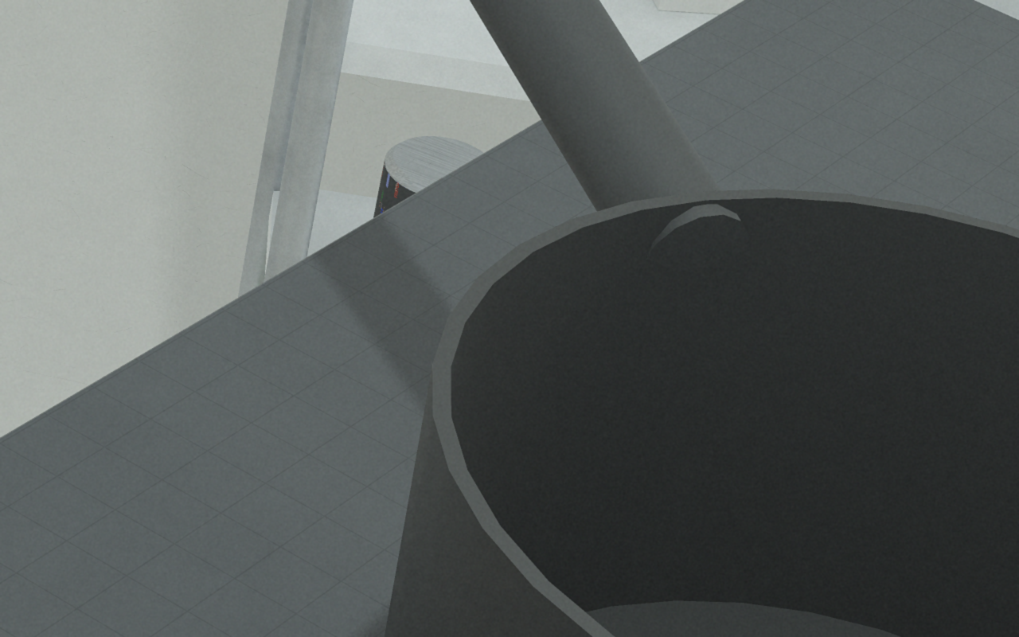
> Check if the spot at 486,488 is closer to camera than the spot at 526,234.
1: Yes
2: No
1
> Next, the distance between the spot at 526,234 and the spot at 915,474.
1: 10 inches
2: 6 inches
2
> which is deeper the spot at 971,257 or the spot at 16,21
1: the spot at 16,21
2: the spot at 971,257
1
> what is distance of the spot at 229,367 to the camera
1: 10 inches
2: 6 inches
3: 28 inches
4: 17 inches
3
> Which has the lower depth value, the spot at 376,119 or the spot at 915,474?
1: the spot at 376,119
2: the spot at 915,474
2
